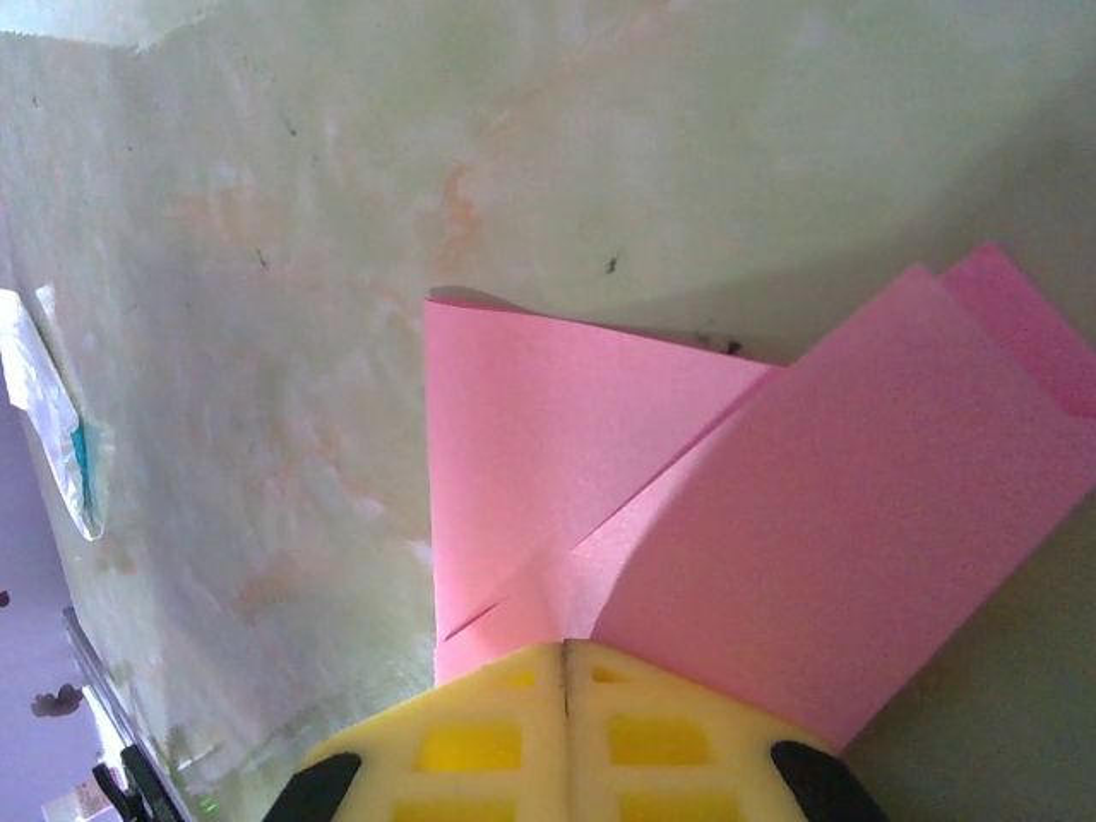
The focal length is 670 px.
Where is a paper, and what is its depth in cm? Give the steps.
Pixel: (812, 548)
Edge pixels: (706, 433), (895, 692)
Size in pixels = √((895 - 706)² + (692 - 433)²) = 321 px
True size ≈ 3.0 cm
Distance from the camera = focal length · true size / size in pixels = 670 · 3.0 / 321 = 6.3 cm
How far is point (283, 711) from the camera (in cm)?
20.1
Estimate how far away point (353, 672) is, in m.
0.154
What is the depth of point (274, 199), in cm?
12.7
